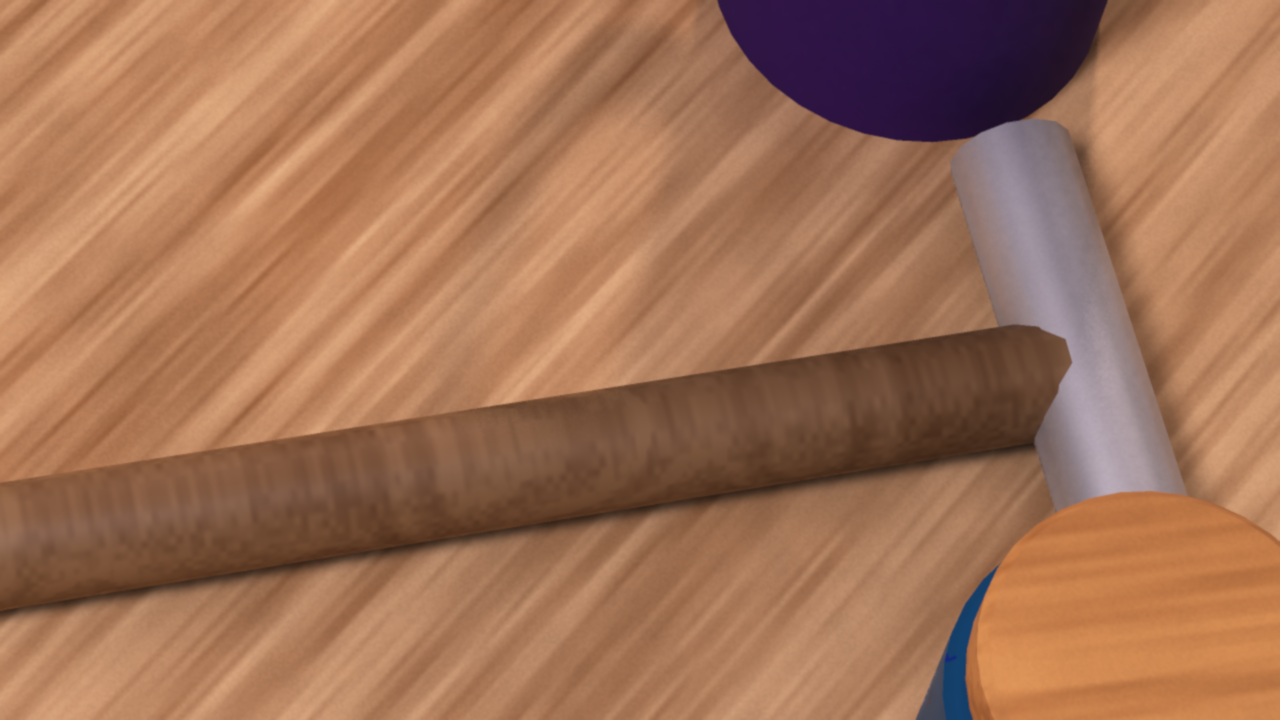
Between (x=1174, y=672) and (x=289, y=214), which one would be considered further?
(x=289, y=214)

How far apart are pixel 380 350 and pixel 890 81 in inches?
4.87

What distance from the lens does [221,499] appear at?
79.4 cm

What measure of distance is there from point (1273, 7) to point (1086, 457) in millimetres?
143

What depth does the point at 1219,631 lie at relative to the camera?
699 mm

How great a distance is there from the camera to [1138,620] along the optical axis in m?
0.698

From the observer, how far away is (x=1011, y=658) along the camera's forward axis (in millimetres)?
692

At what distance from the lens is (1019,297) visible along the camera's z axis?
840 millimetres

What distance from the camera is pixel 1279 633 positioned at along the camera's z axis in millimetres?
700

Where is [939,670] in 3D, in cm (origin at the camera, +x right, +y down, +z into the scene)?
(5.3, 5.5, 71.9)

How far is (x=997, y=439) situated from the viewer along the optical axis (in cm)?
83.1

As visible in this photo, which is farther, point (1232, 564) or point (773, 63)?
point (773, 63)

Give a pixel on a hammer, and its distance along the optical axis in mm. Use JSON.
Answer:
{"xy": [662, 429], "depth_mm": 812}

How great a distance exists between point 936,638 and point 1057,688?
134 millimetres

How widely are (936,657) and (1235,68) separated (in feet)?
0.540

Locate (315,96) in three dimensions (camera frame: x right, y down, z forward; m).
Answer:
(-0.070, -0.057, 0.870)

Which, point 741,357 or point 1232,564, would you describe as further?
point 741,357

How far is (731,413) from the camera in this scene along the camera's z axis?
81.5 centimetres
